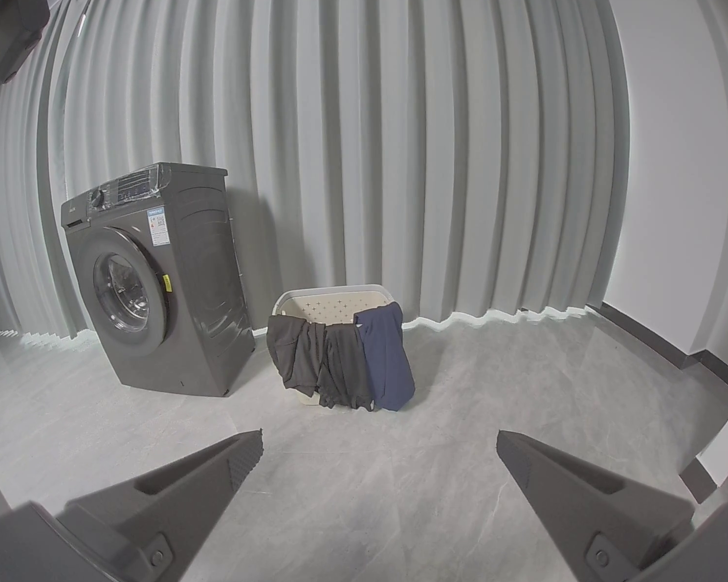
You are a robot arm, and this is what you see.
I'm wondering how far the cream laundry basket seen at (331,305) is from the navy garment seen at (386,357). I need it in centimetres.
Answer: 34.3
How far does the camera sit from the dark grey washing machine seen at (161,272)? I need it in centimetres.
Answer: 68.2
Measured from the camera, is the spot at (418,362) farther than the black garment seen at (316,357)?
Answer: Yep
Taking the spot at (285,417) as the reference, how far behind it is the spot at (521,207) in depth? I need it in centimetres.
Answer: 34.7
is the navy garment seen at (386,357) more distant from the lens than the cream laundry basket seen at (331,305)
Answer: Nope
